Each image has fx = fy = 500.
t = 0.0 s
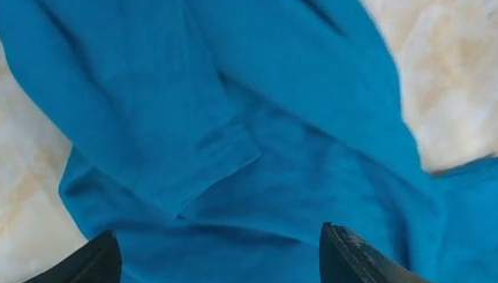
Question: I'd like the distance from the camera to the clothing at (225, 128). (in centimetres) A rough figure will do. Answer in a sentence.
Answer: It's roughly 23 centimetres from the lens.

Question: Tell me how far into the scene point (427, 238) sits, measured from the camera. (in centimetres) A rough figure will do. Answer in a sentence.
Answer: The depth is 25 centimetres.

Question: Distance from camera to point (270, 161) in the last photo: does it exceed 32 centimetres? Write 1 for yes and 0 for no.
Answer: 0

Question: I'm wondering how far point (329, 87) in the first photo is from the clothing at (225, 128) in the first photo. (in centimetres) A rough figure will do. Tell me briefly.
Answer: ~5 centimetres

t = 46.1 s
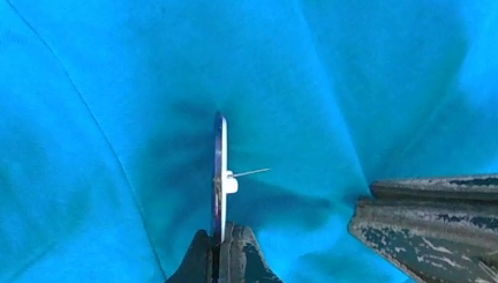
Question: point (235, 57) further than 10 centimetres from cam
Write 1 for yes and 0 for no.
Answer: 1

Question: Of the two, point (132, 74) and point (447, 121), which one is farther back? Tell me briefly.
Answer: Point (447, 121), by depth.

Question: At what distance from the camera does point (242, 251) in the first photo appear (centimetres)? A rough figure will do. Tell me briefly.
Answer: Roughly 23 centimetres.

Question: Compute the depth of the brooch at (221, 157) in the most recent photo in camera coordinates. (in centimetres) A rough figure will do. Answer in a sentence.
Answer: It's roughly 13 centimetres from the lens.

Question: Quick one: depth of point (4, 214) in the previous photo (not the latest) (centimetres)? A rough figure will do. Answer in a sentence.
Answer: Its depth is about 22 centimetres.

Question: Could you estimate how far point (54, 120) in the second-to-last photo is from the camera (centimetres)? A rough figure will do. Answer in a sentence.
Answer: The camera is 18 centimetres from point (54, 120) in the second-to-last photo.

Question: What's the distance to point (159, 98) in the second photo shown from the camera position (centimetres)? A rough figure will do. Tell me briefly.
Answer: Close to 15 centimetres.

